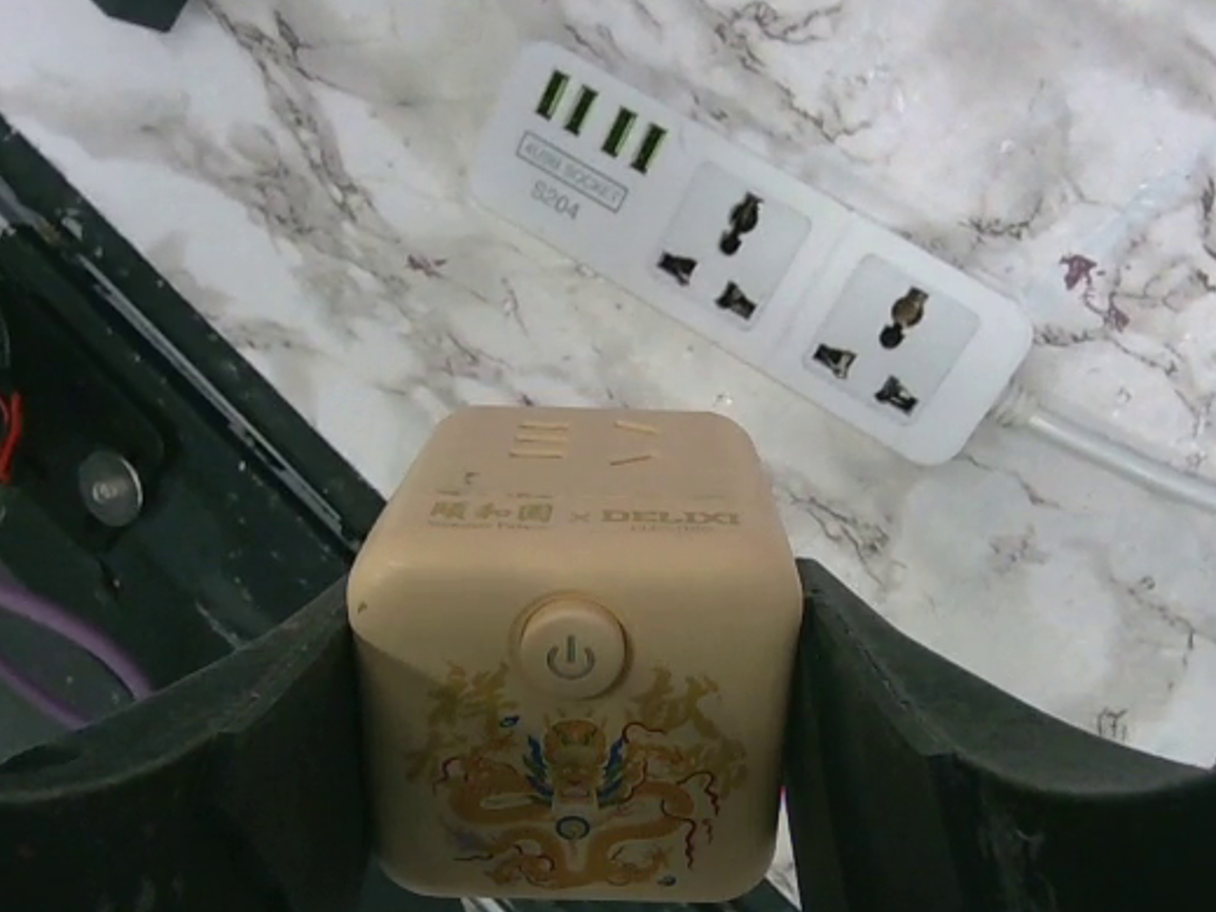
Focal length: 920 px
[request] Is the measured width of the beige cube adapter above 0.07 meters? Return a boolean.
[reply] false
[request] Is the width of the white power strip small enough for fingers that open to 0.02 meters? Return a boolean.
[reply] false
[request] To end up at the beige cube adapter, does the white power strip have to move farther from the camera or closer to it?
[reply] closer
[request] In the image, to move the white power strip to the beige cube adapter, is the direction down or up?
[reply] down
